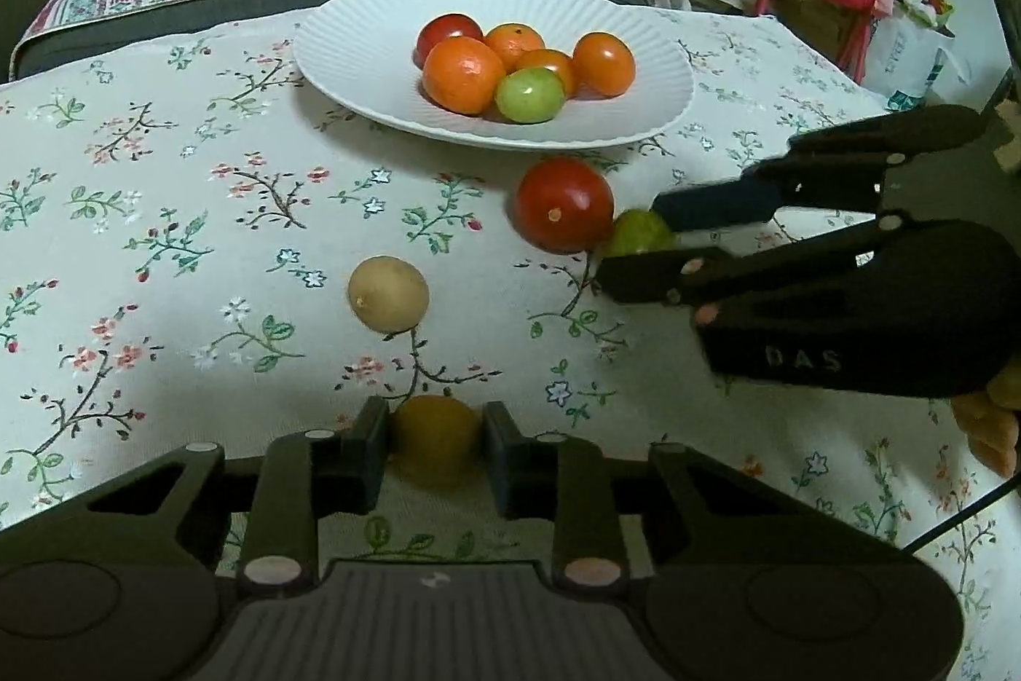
With the yellow-brown fruit at (436,433) as the fixed target, is the red tomato at (562,205) moved down or up in the image?
=> Down.
If the robot picked up the pale tan fruit at (389,293), would it need to carry it left or right to reach the red tomato at (562,205)?
=> Right.
Relative to where the pale tan fruit at (389,293) is, is the white plate at (355,66) farther from the lens or closer to it?
=> Farther.
The white plate at (355,66) is where the red tomato at (562,205) has to end up. Which way does it move, left or right?
=> Left.
which direction in depth does the yellow-brown fruit at (436,433) travel to get to the red tomato at (562,205): farther from the camera or closer to it?
=> Farther.
Would a finger opening of 1 cm be wide enough for the pale tan fruit at (389,293)? True or false?
=> False.
Which way in the image, up or down, should the robot move the yellow-brown fruit at (436,433) to put it at the white plate at (355,66)?
=> Up.
